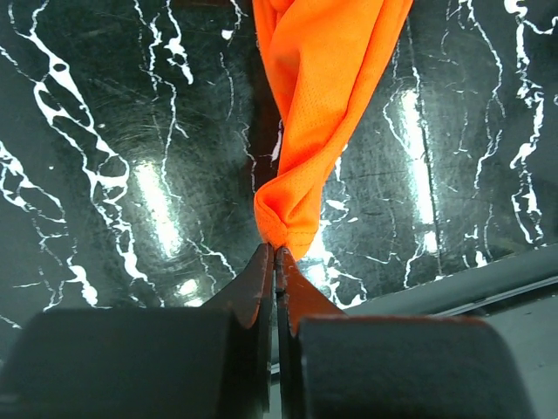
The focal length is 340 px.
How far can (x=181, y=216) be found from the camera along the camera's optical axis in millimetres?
218

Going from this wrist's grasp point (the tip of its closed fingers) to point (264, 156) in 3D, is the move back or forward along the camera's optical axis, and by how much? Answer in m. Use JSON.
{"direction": "forward", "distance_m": 0.068}

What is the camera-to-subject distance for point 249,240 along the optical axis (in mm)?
228

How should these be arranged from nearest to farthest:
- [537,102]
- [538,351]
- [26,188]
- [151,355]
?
[151,355] → [26,188] → [537,102] → [538,351]

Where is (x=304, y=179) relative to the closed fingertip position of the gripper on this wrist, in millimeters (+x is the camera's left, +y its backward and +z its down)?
(-13, -5, -34)

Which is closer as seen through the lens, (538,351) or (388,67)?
(388,67)

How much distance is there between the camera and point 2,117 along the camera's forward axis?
7.58 inches

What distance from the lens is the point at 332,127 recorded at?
6.63 inches

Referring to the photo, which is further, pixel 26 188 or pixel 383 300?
pixel 383 300

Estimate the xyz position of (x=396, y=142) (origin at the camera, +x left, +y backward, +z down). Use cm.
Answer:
(-7.8, -22.7, -4.7)

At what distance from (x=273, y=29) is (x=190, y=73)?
0.180 feet

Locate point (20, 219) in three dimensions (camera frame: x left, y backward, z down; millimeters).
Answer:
(159, -205, 4)

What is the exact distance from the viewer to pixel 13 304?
21.5 centimetres

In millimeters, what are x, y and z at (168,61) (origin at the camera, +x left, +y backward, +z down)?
(66, -198, -89)

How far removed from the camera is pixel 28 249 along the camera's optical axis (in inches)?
8.24

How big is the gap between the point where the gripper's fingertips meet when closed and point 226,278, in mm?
93

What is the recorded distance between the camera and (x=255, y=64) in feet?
0.673

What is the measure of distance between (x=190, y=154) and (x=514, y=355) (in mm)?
298

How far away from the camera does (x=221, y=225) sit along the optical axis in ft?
0.732

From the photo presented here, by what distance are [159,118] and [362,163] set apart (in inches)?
5.21

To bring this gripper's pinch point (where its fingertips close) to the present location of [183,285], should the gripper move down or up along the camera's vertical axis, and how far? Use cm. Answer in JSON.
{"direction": "down", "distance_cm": 3.0}

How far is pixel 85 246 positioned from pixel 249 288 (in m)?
0.165

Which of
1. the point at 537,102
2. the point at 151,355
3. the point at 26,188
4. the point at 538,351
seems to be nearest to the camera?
the point at 151,355

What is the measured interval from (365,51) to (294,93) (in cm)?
4.2

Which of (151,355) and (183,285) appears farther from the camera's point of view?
(183,285)

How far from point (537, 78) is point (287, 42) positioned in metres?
0.187

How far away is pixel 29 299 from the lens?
21.6 centimetres
